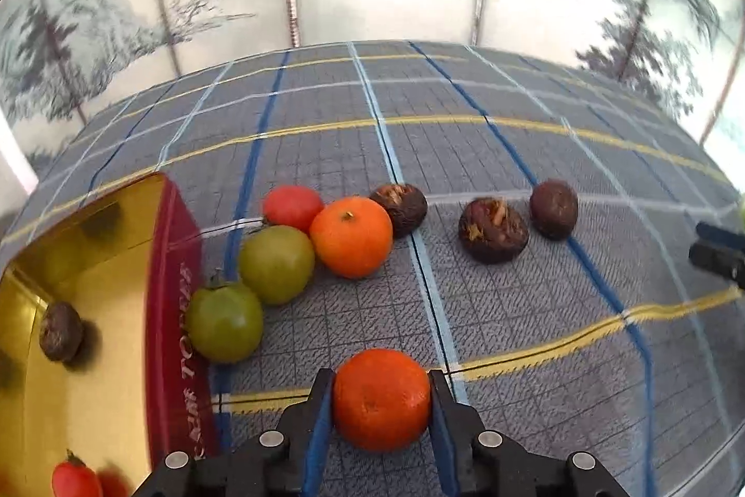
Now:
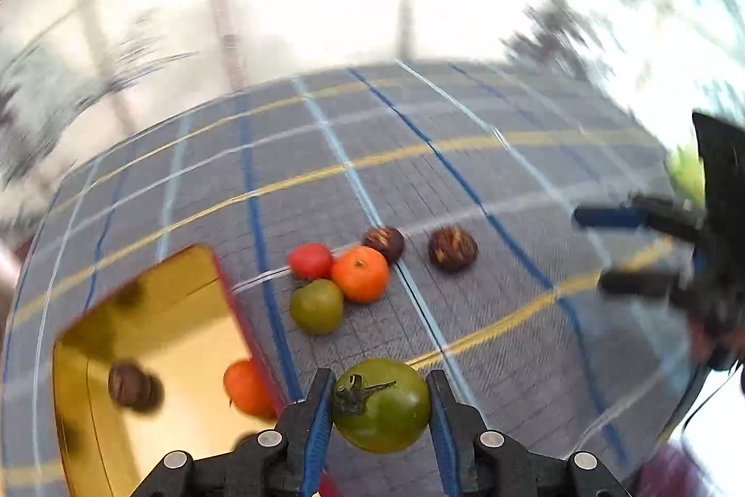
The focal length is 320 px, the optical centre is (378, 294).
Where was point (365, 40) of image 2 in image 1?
[434, 27]
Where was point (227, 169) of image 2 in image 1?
[245, 112]
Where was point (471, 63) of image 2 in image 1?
[543, 61]
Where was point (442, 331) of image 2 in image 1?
[455, 340]
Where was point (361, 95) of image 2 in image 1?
[416, 64]
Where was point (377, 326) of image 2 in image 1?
[360, 313]
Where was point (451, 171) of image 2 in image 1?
[505, 147]
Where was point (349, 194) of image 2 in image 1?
[372, 149]
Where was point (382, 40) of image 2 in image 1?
[451, 26]
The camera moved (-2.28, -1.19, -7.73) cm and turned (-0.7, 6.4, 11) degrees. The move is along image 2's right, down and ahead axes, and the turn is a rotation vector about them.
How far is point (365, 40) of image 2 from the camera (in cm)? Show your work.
Same point in image 1: (434, 27)
Lens distortion: too large to triangulate
Depth ≈ 70.8 cm
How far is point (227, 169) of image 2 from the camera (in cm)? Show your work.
Same point in image 1: (245, 112)
Lens distortion: too large to triangulate
Depth ≈ 32.9 cm
